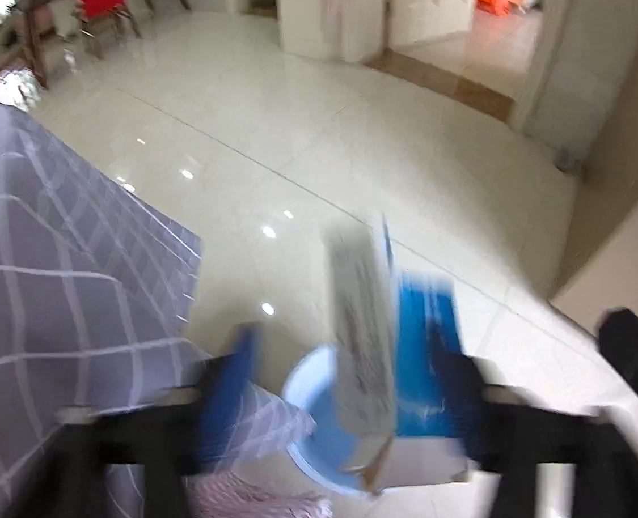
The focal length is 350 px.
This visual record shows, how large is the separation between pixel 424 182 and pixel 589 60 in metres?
0.77

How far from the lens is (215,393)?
3.33 inches

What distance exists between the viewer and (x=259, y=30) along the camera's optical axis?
185.8 cm

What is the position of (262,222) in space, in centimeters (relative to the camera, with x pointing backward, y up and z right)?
(-99.1, 10.4, -16.4)

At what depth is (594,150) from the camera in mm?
941

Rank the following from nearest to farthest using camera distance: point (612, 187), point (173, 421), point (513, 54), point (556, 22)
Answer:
1. point (173, 421)
2. point (612, 187)
3. point (556, 22)
4. point (513, 54)

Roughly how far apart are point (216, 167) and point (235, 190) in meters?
0.15

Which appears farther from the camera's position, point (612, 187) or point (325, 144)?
point (325, 144)

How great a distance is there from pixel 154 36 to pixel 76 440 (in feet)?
9.54

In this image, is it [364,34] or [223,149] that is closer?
[223,149]

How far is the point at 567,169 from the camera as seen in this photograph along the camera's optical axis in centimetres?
104.5

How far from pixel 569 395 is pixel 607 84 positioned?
3.348 ft

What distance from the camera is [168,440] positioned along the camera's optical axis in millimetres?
65

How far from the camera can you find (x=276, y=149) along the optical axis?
116.4cm

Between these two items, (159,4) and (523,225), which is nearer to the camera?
(523,225)

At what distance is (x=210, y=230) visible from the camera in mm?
986

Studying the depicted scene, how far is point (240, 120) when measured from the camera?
1.28 m

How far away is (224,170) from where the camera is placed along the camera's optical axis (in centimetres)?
112.3

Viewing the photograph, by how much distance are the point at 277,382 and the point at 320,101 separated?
3.606 feet

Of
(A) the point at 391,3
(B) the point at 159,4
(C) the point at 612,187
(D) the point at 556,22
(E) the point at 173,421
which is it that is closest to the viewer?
(E) the point at 173,421

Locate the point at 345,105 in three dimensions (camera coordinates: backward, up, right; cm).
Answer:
(-130.1, 61.9, 10.0)

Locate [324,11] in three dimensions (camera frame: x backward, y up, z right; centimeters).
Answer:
(-128.8, 111.9, 0.8)

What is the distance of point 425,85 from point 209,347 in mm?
1382
